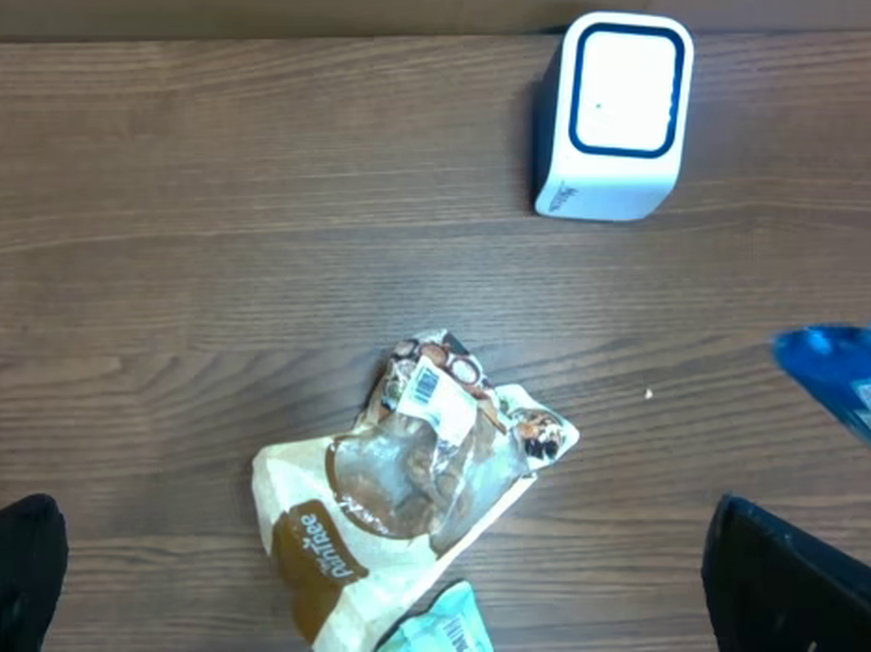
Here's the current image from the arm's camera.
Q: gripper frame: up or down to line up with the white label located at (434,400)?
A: down
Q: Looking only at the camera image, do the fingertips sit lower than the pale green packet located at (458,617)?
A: no
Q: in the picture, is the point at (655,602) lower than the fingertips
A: yes
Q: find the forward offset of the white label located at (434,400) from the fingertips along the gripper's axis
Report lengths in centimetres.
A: approximately 25.1 cm
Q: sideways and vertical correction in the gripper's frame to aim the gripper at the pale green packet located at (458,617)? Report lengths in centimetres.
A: 5.3 cm to the right / 27.0 cm down
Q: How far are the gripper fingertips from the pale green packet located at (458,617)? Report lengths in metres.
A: approximately 0.336 m
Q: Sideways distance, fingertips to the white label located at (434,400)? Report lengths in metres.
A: 0.037 m to the right
